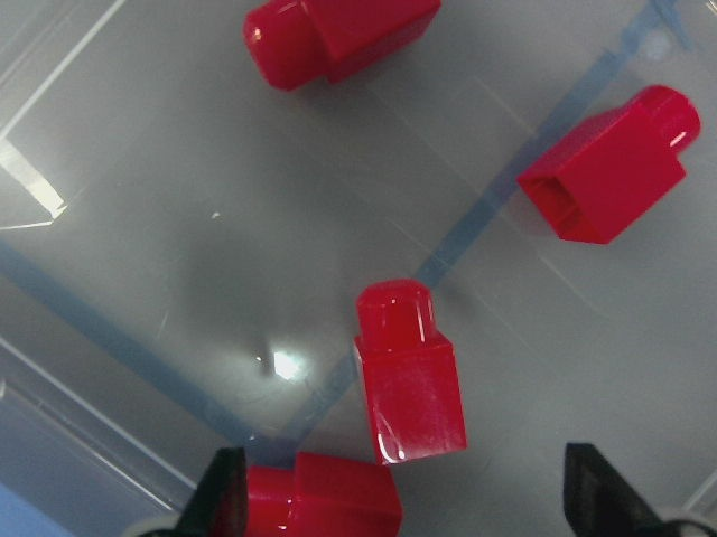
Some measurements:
The point at (x=698, y=347) lies at roughly two hundred eighteen millimetres from the camera.
The range from the camera to the point at (x=179, y=137) is one hundred eighty-four millimetres.
Going straight from the point at (x=546, y=253) to the point at (x=586, y=97) covers sixty-one millimetres.
